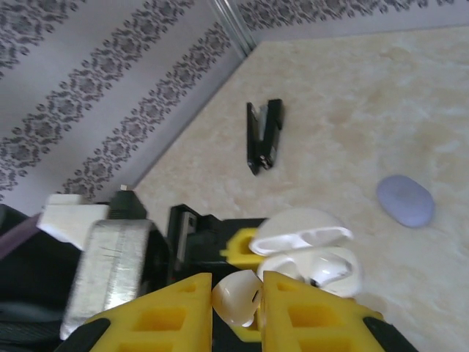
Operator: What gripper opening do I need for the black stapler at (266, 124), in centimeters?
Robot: 5.2
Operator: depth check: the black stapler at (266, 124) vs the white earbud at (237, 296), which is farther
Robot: black stapler
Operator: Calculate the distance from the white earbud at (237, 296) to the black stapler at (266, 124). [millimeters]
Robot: 421
